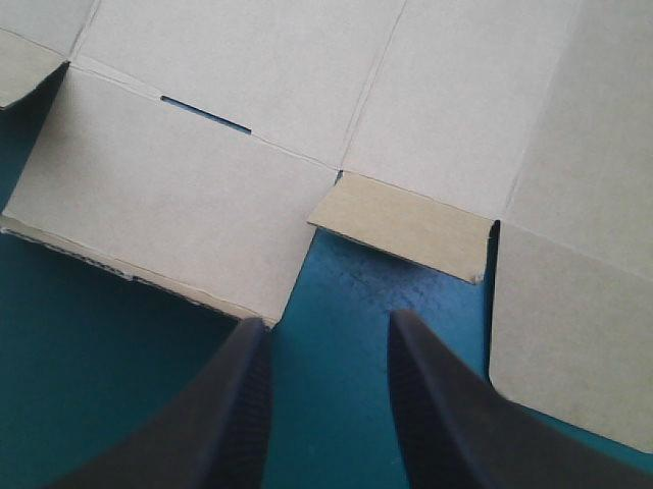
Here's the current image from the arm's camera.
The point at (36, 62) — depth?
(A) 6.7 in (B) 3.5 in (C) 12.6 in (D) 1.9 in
(C) 12.6 in
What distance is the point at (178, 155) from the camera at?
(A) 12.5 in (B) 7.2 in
(A) 12.5 in
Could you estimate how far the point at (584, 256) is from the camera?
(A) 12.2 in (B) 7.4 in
(A) 12.2 in
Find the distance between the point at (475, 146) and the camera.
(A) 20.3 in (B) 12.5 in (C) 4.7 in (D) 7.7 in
(B) 12.5 in
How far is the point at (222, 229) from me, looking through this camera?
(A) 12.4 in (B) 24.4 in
(A) 12.4 in
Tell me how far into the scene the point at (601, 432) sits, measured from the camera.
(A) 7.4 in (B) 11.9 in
(B) 11.9 in
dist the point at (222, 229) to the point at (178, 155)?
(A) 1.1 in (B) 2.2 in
(B) 2.2 in
